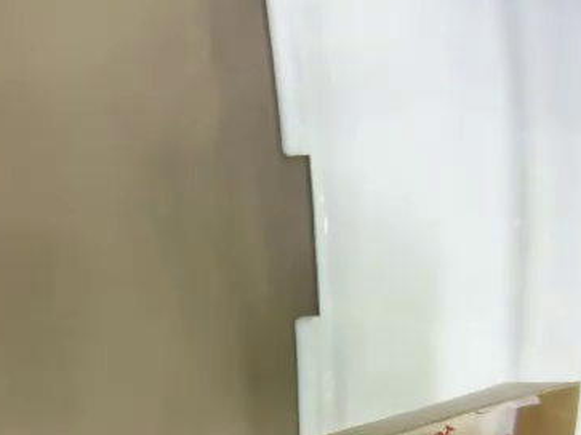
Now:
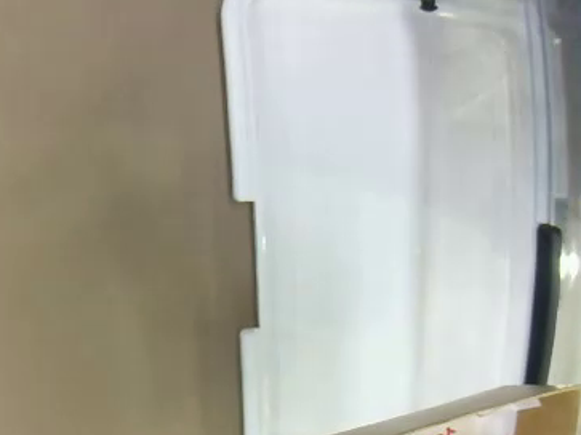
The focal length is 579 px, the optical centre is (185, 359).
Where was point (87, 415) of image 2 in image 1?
[115, 416]
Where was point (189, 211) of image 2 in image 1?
[231, 172]
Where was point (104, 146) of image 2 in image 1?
[125, 96]
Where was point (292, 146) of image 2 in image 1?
[356, 90]
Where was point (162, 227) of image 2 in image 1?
[198, 193]
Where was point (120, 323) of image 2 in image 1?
[151, 309]
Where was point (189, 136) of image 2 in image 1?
[228, 81]
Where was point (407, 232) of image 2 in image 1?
[501, 199]
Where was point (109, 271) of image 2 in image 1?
[136, 246]
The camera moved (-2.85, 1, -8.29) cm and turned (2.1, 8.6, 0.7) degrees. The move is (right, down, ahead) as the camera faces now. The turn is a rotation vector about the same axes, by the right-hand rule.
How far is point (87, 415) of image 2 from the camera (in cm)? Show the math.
Same point in image 1: (115, 416)
Lens distortion: small
With the camera's turn undone = (115, 416) rotated by (-2.1, -8.6, -0.7) degrees = (25, 441)
Parallax in x = 25 − 87 = -62 px
Pixels from centre = 25 − 185 = -160 px
Depth = (focal length × move right − pixels from centre × move ahead) ÷ parallax = (579 × (-2.85) − (-160) × (-8.29)) ÷ (-62) = (-1650.15 − 1326.4) ÷ (-62) = -2976.55 ÷ (-62) = 48.0 cm
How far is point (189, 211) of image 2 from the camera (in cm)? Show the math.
Same point in image 1: (231, 172)
Lens distortion: too large to triangulate
Depth ≈ 43.5 cm
